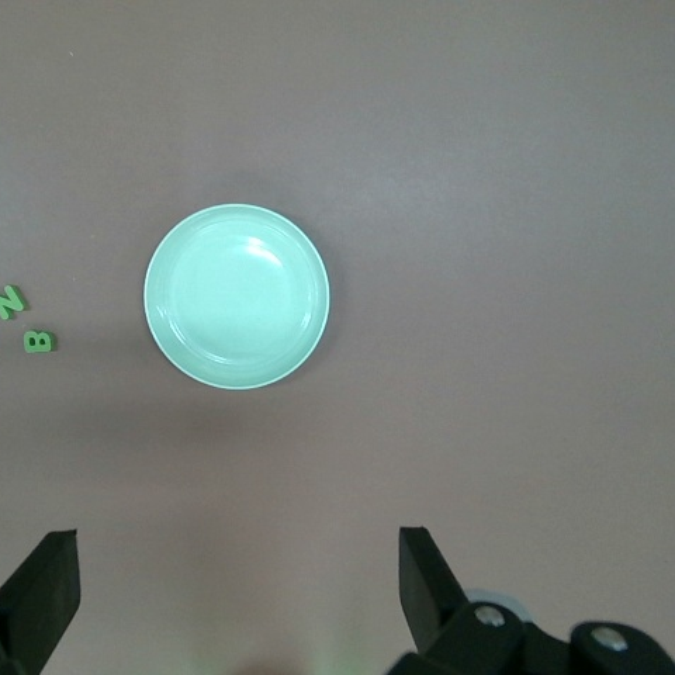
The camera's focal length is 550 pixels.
<question>Looking at the picture, what's the actual width of the pale mint green plate?
1) 10 cm
2) 20 cm
3) 38 cm</question>
<answer>2)</answer>
<question>Tell me the distance from the camera to the pale mint green plate.
1) 36 cm
2) 60 cm</question>
<answer>2)</answer>
